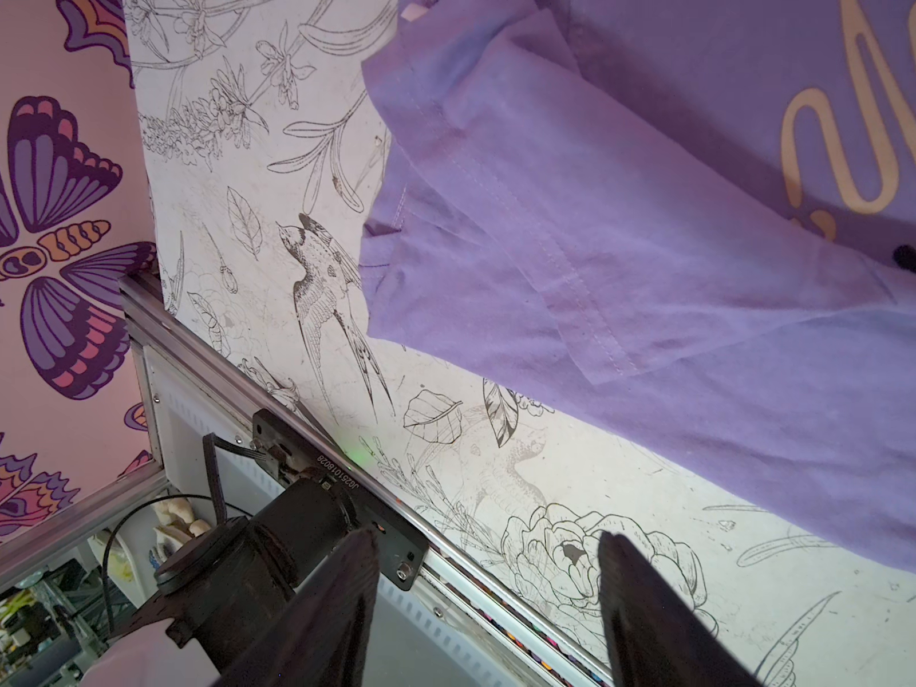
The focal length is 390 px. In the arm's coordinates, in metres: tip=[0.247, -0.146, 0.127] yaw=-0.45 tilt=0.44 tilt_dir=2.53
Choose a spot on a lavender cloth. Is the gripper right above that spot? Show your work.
Lavender cloth: pixel (569, 261)
Spot straight below the gripper: (588, 354)
Error right in the picture ~ -0.013 m
Error up in the picture ~ 0.044 m
Picture right, in the arm's axes = (cos(yaw), sin(yaw)) = (cos(-0.45), sin(-0.45)) = (0.900, -0.435)
Picture up, in the arm's axes = (-sin(yaw), cos(yaw)) = (0.435, 0.900)
Move = error right * picture right + error up * picture up = -0.013 * (0.900, -0.435) + 0.044 * (0.435, 0.900) = (0.007, 0.045) m
New position = tip + move = (0.247, -0.146) + (0.007, 0.045) = (0.254, -0.101) m
Length of the move = sqrt(0.007**2 + 0.045**2) = 0.046 m
Lined up (within 0.02 m)? 0.046 >= 0.02, so no
